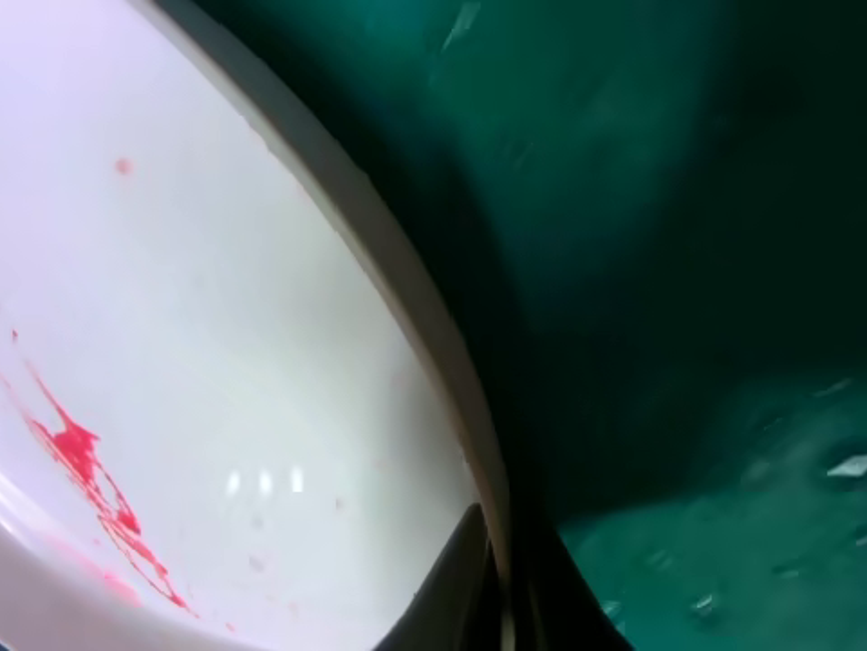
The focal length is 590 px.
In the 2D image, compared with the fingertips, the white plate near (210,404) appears higher.
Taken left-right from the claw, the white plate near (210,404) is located 5.4 cm left.
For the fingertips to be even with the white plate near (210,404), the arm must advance 1.9 cm.
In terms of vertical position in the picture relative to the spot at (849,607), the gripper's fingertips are further up.
